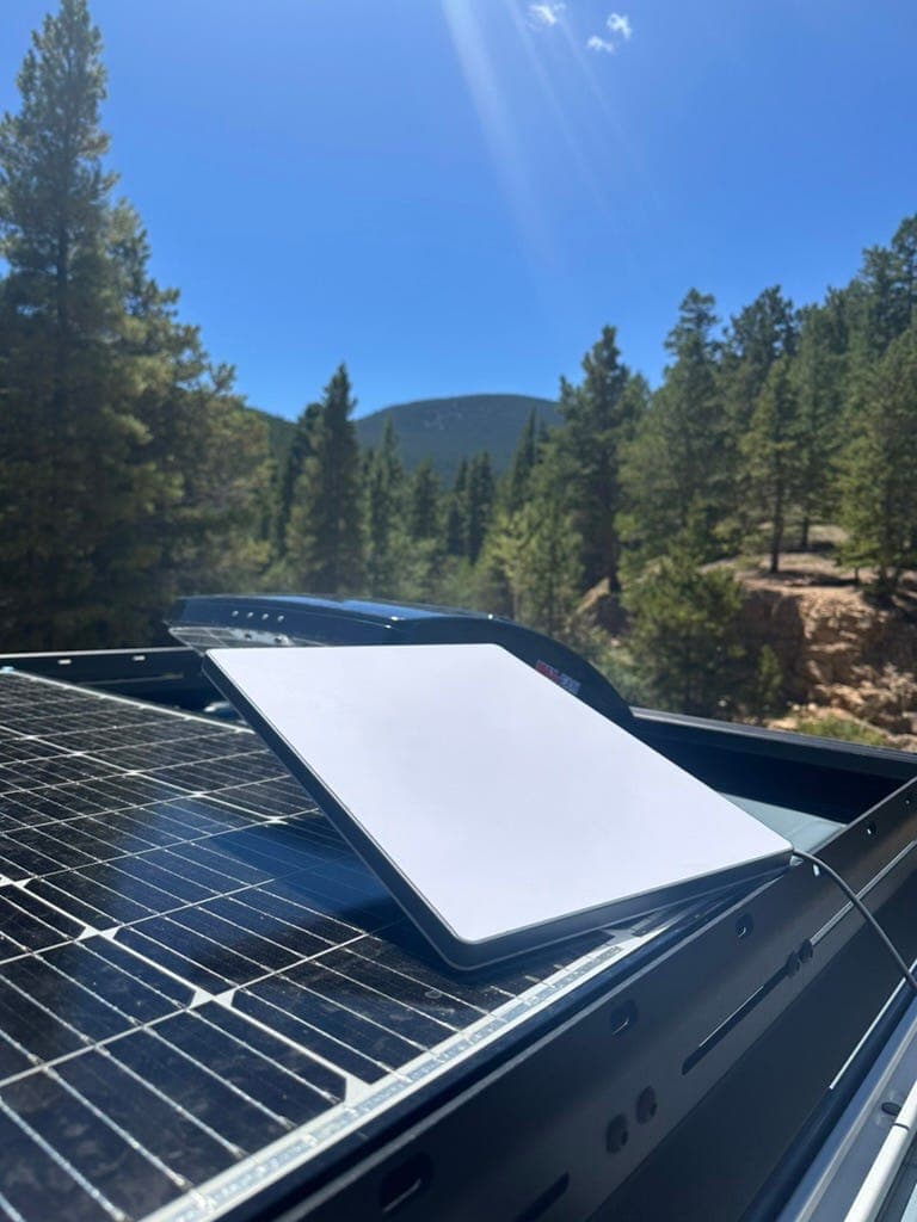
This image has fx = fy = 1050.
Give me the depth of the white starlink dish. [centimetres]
Its depth is about 60.5 cm.
